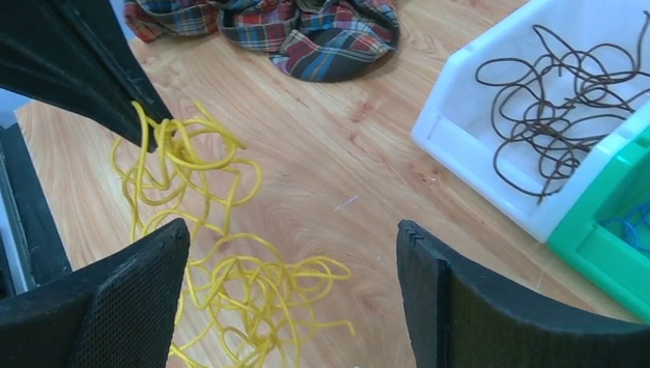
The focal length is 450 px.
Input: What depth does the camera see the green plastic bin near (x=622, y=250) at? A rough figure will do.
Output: 25 cm
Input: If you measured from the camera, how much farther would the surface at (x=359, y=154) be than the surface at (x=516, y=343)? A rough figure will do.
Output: 31 cm
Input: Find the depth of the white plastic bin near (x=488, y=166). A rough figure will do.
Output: 30 cm
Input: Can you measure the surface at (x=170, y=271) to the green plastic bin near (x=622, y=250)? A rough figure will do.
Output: 24 cm
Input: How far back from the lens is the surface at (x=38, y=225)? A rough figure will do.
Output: 43 cm
